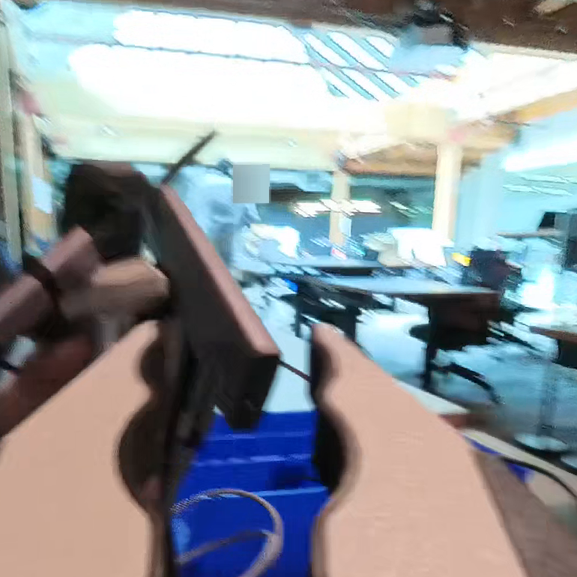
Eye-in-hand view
Query: The spot at 34,418 to the spot at 384,480, how far in metres? Leave out the unit.
Result: 0.057
Query: How far away from the viewer does the spot at 146,296 sit in metres? Leave out the unit.
Result: 0.187
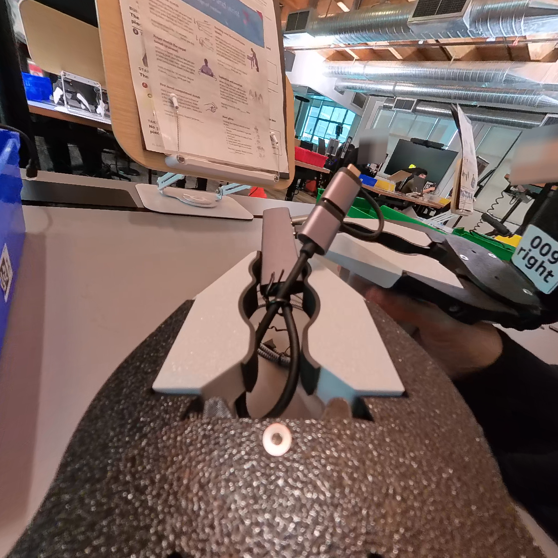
Query: The spot at 291,195 to the spot at 105,126, how far in metres? Leave out the unit.
Result: 1.728
Query: How far away from the viewer does the spot at 357,284 sit in metres? Leave out the unit.
Result: 0.169
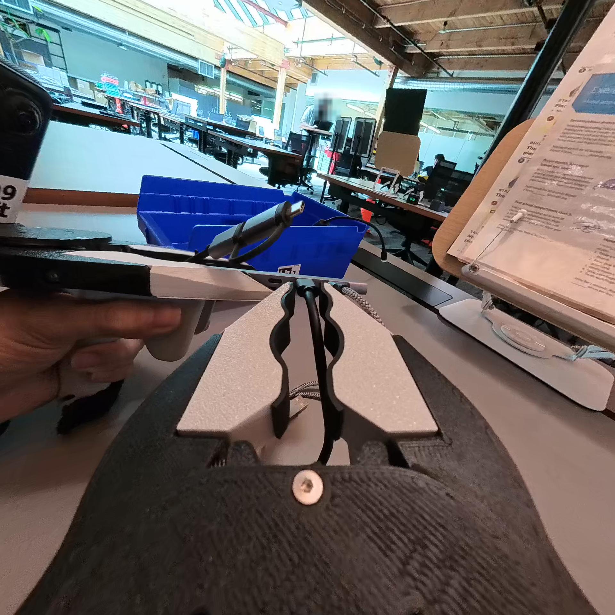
Query: The spot at 35,181 to the spot at 63,376, how far in metres? Leave out the unit.
Result: 0.560
Query: How far away from the viewer does the spot at 562,373 sit in metres? Leave out the unit.
Result: 0.362
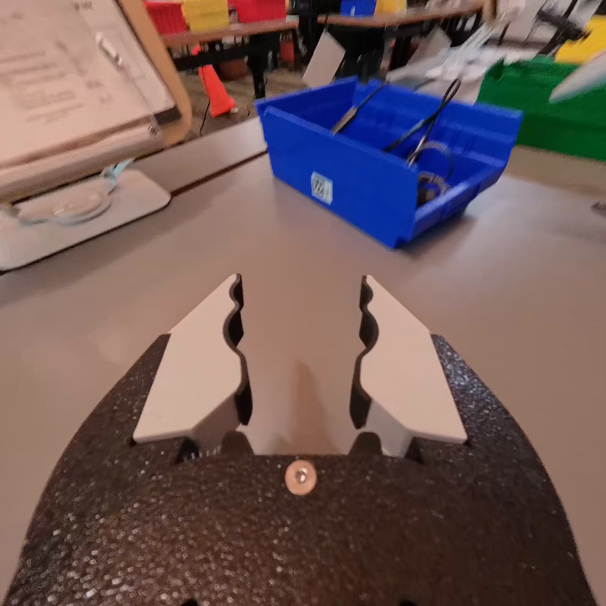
Query: The spot at 591,70 to the spot at 280,381, how far in metres? Leave out the unit.
Result: 0.363
Query: How far away from the viewer does the spot at 212,126 sit in metres? Leave out the unit.
Result: 2.682
